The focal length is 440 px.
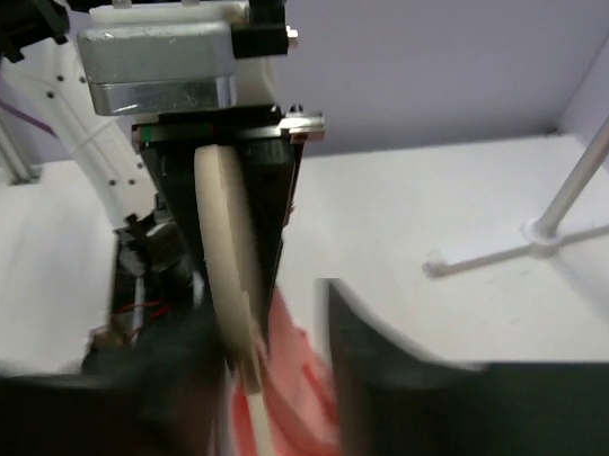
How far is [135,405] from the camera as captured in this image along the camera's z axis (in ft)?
0.199

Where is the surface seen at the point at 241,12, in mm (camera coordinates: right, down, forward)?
(-18, -61, 125)

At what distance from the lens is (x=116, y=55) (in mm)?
118

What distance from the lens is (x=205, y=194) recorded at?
0.116 metres

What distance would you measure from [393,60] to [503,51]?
20.0 cm

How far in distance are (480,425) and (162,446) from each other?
0.192 feet

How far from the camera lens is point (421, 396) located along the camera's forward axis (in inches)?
1.63

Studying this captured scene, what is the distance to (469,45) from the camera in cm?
74.6

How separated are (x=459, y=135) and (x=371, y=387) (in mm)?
901

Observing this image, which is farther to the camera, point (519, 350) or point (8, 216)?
point (8, 216)

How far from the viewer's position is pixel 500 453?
0.030m

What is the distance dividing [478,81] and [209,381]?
0.828 meters

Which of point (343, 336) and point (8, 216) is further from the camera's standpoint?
point (8, 216)

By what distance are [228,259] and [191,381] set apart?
0.034 meters

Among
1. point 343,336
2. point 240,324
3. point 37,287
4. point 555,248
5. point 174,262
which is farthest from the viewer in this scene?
point 555,248

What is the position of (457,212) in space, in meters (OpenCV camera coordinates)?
(0.243, -0.025, 0.708)

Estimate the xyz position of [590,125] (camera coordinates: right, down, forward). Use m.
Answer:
(0.532, -0.191, 0.828)

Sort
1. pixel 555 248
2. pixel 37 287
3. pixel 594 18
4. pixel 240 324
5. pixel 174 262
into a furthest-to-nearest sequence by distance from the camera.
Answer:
pixel 594 18 → pixel 555 248 → pixel 37 287 → pixel 174 262 → pixel 240 324

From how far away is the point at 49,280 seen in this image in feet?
1.966

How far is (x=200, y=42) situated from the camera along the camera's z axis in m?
0.120

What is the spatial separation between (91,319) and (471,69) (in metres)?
0.727

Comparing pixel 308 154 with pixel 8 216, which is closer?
pixel 8 216

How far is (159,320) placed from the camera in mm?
559
